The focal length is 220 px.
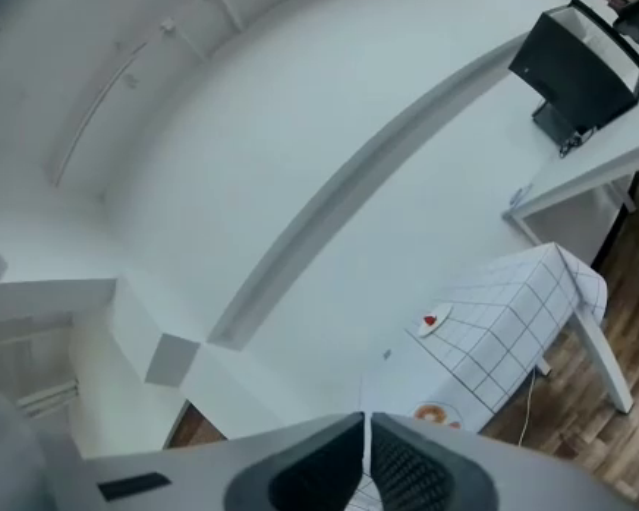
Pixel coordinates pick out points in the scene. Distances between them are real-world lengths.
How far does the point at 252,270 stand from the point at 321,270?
1.095 ft

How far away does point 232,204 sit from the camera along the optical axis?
1.162m

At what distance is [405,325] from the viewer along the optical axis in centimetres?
97.5

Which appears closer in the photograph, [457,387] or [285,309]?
[457,387]

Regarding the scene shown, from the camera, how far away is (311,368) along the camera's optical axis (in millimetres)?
1080

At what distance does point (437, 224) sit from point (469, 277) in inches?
15.59

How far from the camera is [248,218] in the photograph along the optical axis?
1.119m

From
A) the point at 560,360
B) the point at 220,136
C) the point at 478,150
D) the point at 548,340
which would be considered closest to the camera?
the point at 548,340

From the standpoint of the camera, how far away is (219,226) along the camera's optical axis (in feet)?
3.825

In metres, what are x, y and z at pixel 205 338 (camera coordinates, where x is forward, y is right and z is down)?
(1.105, -0.621, 0.417)

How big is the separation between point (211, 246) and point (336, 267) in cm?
65.8

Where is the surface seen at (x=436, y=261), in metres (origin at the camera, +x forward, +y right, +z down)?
(0.978, 0.558, 0.014)

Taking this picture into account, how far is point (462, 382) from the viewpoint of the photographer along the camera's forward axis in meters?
0.318

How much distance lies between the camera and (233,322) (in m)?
1.236

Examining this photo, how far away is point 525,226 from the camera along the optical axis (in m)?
0.821

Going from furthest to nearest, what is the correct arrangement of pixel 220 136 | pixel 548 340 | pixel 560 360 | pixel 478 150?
pixel 220 136, pixel 478 150, pixel 560 360, pixel 548 340

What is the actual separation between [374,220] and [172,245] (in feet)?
3.761

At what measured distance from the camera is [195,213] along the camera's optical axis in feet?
4.033

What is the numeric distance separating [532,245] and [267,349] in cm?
155.8

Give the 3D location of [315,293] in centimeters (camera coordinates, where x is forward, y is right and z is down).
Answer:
(112.3, -2.1, 19.2)

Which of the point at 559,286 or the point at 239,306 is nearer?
the point at 559,286

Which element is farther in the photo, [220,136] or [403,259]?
[220,136]

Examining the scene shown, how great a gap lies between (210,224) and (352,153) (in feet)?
2.627
